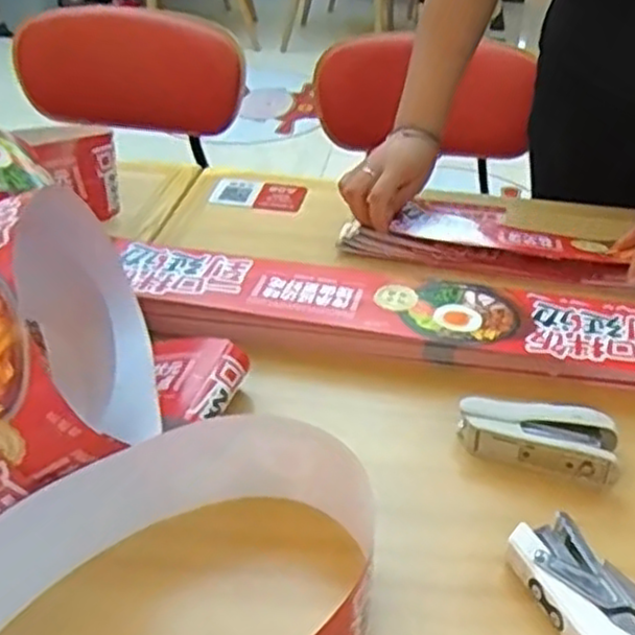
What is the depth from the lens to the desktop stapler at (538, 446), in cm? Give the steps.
Opposite edges: (458, 410), (617, 447)
Real size across the line of sight ≈ 12.1 cm
Apparent size = sqrt((617 - 458)^2 + (447 - 410)^2) = 163 px
Focal length ≈ 760 px
Distance from the camera = focal length * real size / apparent size = 760 * 12.1 / 163 = 56.4 cm
